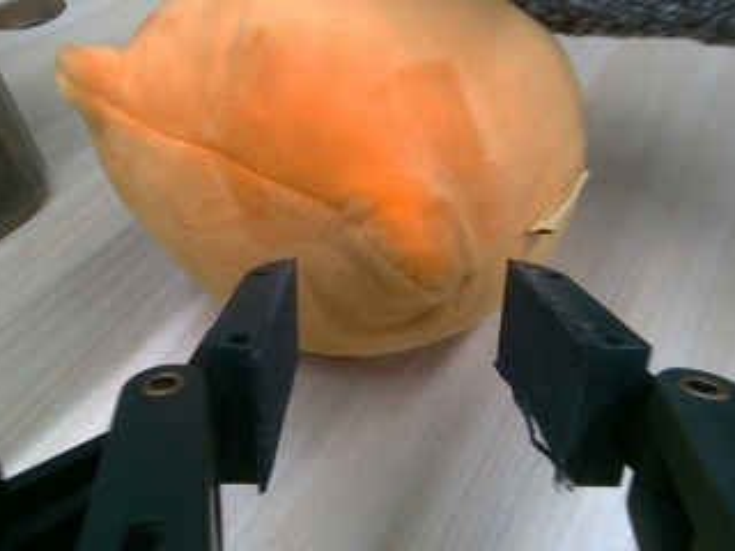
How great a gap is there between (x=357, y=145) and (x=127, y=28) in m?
0.262

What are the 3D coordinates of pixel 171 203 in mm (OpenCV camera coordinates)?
(-54, -20, 136)

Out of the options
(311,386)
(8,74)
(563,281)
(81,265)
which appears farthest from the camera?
(8,74)

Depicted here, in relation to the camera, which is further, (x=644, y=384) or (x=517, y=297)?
(x=517, y=297)

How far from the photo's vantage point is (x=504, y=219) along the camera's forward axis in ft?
0.421

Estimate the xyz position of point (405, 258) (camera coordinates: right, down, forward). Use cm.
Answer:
(0.9, -0.4, 11.4)

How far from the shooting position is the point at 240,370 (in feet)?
0.242

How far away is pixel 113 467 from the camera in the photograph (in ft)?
0.179

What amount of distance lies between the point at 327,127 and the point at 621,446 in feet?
0.290

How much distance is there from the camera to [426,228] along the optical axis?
0.373ft

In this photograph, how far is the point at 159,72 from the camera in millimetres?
130

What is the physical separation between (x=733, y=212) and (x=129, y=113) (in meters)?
0.232

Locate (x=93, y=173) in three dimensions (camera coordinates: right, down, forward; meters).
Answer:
(-0.124, -0.046, 0.221)

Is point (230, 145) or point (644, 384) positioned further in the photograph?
point (230, 145)

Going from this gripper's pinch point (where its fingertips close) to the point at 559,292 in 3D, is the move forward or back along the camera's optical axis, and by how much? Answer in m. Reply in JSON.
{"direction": "back", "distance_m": 0.024}

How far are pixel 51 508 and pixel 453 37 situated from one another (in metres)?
0.124

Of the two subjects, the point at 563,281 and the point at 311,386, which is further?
the point at 311,386

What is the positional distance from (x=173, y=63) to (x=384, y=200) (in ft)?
0.223

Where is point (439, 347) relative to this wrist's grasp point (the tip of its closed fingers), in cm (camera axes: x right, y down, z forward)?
(1.7, 1.7, 5.7)

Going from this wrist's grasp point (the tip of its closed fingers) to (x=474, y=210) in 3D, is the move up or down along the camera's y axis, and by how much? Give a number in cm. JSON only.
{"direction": "up", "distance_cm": 2.4}

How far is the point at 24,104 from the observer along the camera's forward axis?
25.2 cm

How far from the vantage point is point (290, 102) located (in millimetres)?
119

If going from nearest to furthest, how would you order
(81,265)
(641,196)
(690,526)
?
(690,526), (81,265), (641,196)

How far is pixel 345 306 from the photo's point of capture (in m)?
0.122

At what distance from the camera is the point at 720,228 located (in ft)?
0.676

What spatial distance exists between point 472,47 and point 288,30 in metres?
0.046

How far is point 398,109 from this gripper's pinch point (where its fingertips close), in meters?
0.047
